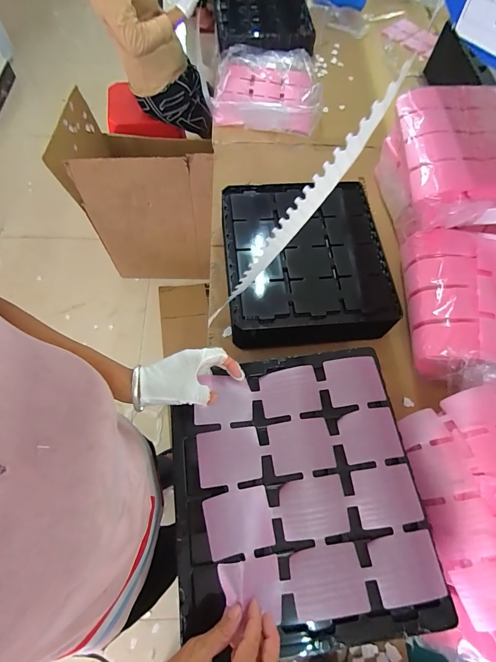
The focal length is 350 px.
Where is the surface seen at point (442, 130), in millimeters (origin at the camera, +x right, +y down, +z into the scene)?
(415, -428, 740)

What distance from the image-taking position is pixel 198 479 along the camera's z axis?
1.584 feet

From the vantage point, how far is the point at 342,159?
39.8 centimetres

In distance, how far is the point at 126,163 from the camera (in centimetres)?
111.1

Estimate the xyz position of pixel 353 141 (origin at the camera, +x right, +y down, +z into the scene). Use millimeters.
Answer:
(116, -208, 380)

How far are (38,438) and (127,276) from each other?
58.36 inches

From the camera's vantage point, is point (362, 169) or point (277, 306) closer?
point (277, 306)

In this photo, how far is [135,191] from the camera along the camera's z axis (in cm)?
119.7

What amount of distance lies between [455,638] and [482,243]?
2.309 ft

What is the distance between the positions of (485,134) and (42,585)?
3.324 ft

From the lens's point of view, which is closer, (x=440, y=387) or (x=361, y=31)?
(x=440, y=387)

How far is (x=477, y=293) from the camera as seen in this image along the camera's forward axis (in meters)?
0.695

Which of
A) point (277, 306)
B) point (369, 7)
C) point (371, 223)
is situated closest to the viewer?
point (277, 306)

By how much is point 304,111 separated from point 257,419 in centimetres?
91.2

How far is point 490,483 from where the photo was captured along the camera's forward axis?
510mm

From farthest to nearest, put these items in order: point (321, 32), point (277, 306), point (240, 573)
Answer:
point (321, 32) > point (277, 306) > point (240, 573)

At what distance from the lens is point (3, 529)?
0.217 metres

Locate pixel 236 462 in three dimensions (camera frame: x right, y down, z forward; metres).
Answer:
(-0.016, 0.184, 0.483)

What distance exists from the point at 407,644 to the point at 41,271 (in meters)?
1.774

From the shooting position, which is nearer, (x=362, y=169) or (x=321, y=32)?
(x=362, y=169)

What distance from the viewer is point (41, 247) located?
1.641 metres

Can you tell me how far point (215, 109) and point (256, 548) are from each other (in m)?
1.093

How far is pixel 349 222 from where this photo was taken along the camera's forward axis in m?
0.788
